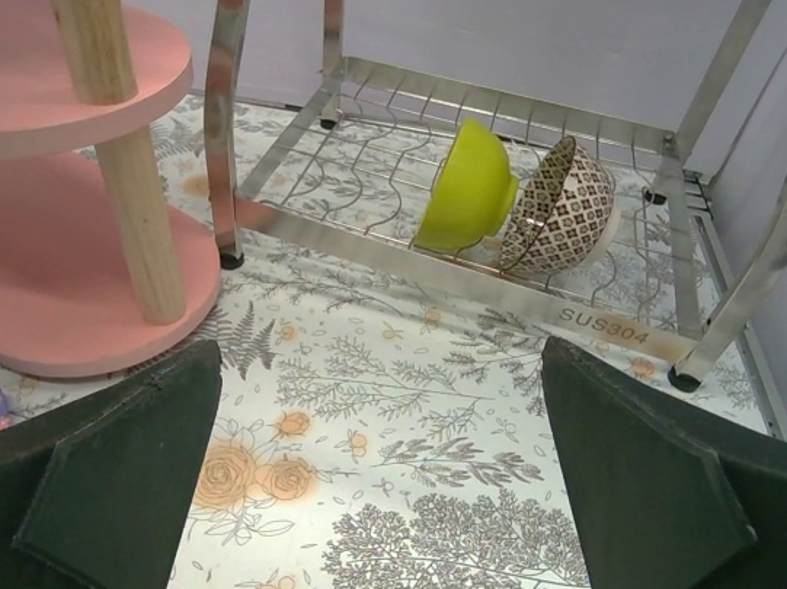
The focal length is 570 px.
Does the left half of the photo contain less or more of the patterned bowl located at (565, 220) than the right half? less
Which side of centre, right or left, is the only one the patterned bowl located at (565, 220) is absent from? left
